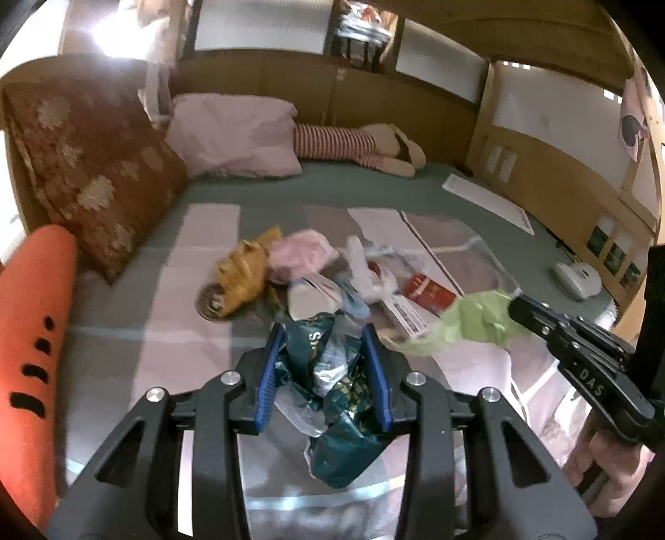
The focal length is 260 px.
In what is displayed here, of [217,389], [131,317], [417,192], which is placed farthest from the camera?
[417,192]

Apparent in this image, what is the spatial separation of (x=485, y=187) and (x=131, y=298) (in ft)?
5.45

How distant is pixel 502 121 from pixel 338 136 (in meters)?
1.22

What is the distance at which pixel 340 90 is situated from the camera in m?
1.12

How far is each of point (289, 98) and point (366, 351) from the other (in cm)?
135.7

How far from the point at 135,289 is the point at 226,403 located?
0.38 m

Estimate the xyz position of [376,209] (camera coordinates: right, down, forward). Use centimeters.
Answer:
(15.0, -15.9, 68.1)

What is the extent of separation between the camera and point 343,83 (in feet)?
3.59

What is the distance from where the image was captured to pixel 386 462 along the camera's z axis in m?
0.21

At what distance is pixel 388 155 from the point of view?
1.03 m

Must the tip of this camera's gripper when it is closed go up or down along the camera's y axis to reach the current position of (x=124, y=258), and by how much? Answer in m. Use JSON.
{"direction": "up", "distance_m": 0.051}

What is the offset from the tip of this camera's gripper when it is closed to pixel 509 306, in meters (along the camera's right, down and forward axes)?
(0.142, -0.005, 0.024)

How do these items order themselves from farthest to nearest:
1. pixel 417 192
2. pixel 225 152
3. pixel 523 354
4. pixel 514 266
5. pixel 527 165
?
pixel 527 165, pixel 417 192, pixel 225 152, pixel 514 266, pixel 523 354

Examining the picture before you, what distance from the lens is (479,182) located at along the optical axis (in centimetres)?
131.5

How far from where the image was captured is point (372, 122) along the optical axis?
4.128 feet

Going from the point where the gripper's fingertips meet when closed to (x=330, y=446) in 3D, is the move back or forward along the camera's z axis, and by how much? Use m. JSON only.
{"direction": "back", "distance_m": 0.047}

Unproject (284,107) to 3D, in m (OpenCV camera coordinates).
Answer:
(-0.152, -0.647, 0.878)

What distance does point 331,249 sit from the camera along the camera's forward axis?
0.30m

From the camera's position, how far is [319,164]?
954 millimetres

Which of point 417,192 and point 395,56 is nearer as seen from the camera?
point 417,192

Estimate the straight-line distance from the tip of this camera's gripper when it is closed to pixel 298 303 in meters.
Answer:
0.17

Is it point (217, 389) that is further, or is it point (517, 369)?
point (517, 369)

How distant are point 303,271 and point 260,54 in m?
1.26

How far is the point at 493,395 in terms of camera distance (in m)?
0.06

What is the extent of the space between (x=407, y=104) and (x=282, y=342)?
1576 millimetres

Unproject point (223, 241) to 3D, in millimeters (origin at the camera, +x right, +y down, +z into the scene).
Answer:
(-192, -51, 469)

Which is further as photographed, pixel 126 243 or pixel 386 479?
pixel 126 243
